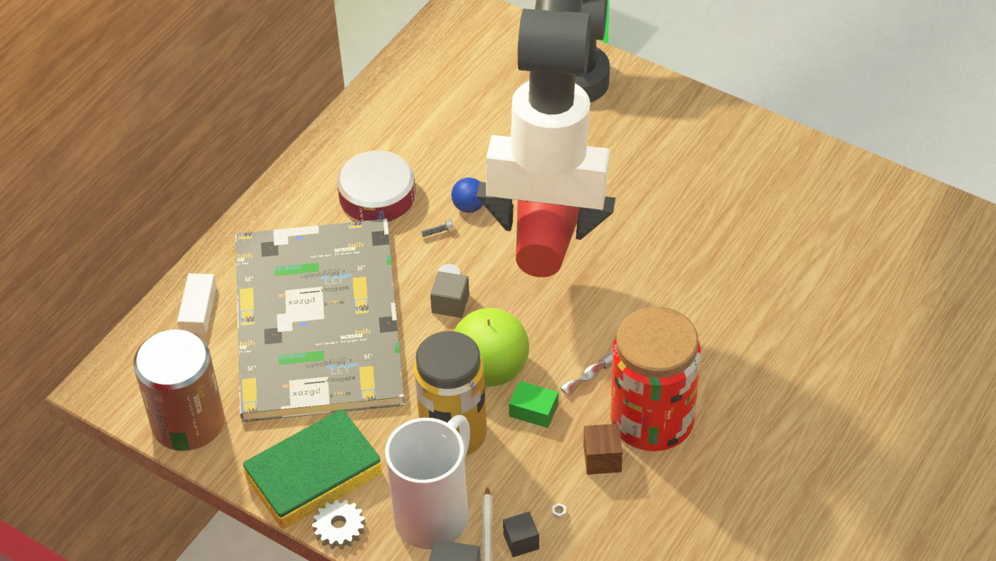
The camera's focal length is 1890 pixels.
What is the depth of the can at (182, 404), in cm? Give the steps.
Physical span ≈ 12.5 cm
Edges: (164, 330), (194, 449)
Apparent span = √((194 − 164)² + (449 − 330)²) = 123 px
Distance from the camera = focal length × physical span ÷ apparent span = 1890 × 12.5 ÷ 123 = 192.1 cm
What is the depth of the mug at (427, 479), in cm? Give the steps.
Physical span ≈ 13.0 cm
Edges: (427, 418), (427, 549)
Apparent span = 549 − 418 = 131 px
Distance from the camera = focal length × physical span ÷ apparent span = 1890 × 13.0 ÷ 131 = 187.6 cm
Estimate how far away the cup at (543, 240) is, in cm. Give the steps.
Physical span ≈ 7.5 cm
Edges: (539, 277), (548, 203)
Apparent span = √((548 − 539)² + (277 − 203)²) = 75 px
Distance from the camera = focal length × physical span ÷ apparent span = 1890 × 7.5 ÷ 75 = 189.0 cm
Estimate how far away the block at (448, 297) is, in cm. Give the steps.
Physical span ≈ 4.3 cm
Edges: (446, 314), (453, 274)
Apparent span = √((453 − 446)² + (314 − 274)²) = 41 px
Distance from the camera = focal length × physical span ÷ apparent span = 1890 × 4.3 ÷ 41 = 198.2 cm
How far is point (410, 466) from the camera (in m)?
1.810
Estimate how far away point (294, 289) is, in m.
1.996
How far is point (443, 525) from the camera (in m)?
1.779
